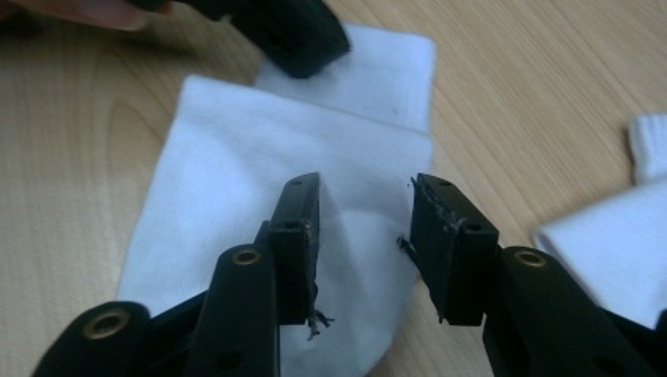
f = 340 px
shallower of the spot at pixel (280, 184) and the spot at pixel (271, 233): the spot at pixel (271, 233)
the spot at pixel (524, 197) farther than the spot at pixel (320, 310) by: 4.6 cm
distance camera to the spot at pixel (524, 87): 15.7 cm
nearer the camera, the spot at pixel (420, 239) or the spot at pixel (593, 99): the spot at pixel (420, 239)
